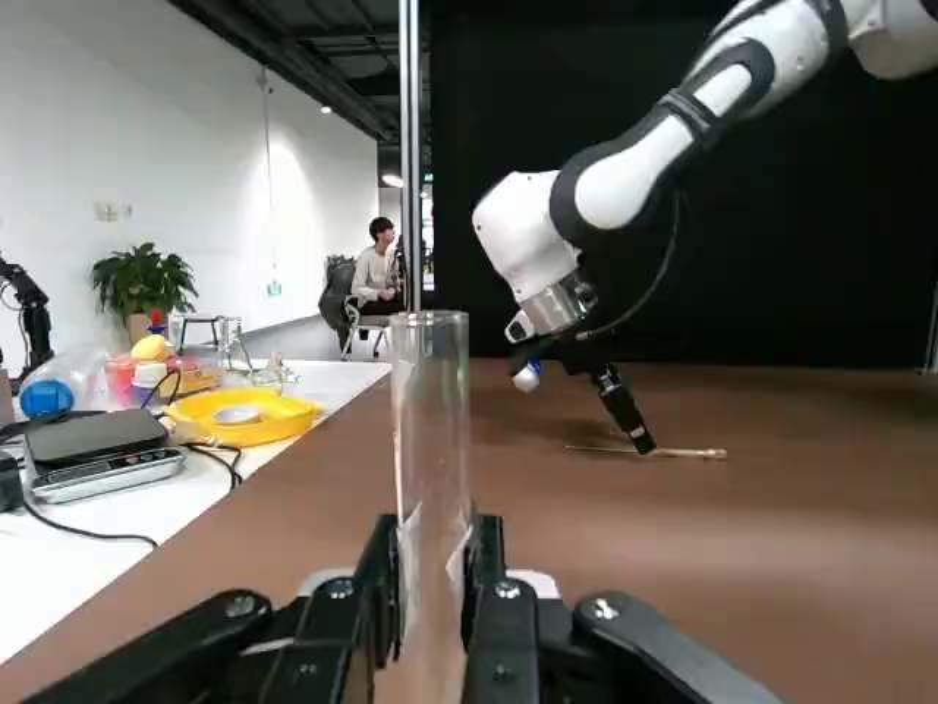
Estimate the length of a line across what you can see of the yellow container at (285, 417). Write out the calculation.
Real span ≈ 19.1 cm
Opposite edges: (170, 418), (317, 418)
Span in pixels = 317 − 170 = 147 px
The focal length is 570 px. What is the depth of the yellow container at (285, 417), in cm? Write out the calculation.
Depth = focal length × real span / span in pixels = 570 × 19.1 / 147 = 74.1 cm
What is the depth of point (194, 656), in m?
0.091
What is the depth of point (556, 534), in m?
0.513
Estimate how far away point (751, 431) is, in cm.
80.1
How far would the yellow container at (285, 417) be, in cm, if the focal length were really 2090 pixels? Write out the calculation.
Depth = focal length × real span / span in pixels = 2090 × 19.1 / 147 = 271.6 cm
